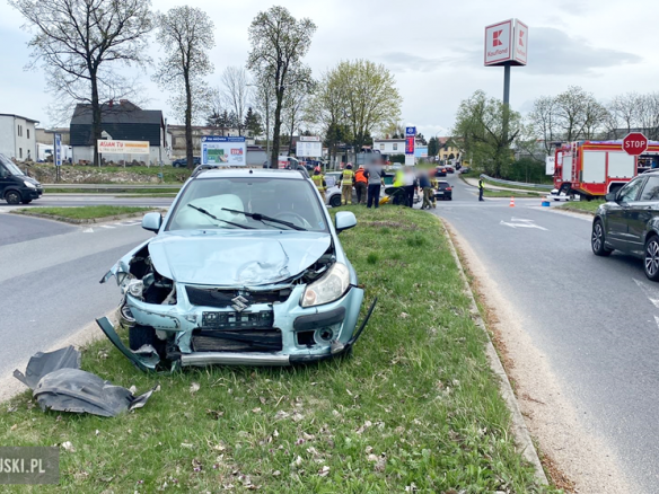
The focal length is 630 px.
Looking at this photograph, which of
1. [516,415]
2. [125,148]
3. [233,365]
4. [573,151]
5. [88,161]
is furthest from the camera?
[88,161]

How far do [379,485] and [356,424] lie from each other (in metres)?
0.74

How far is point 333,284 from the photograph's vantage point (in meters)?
4.84

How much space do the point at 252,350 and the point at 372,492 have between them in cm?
175

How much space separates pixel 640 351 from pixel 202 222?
4.29 meters

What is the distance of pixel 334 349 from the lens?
474 centimetres

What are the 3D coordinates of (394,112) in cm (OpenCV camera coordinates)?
(679, -1415, 6582)

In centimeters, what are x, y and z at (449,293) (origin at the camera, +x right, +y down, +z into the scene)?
(144, 56, 752)

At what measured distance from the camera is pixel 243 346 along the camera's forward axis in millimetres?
4579

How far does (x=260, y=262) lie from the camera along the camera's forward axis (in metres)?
4.84

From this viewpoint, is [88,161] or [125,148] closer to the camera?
[125,148]

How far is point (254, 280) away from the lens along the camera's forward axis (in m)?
4.60

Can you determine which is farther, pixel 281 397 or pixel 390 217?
pixel 390 217

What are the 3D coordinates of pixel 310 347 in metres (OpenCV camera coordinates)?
(-0.14, 0.76, 4.70)

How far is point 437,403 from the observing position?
4162mm

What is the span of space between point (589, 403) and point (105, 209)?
743 inches

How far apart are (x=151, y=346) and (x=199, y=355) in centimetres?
45

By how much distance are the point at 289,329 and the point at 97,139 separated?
49648 mm

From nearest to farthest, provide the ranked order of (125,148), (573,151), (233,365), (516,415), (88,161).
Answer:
(516,415) → (233,365) → (573,151) → (125,148) → (88,161)

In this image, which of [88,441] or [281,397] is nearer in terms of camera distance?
[88,441]

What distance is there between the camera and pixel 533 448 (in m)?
3.61

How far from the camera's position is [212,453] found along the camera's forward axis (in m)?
3.48

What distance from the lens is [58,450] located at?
11.6 ft
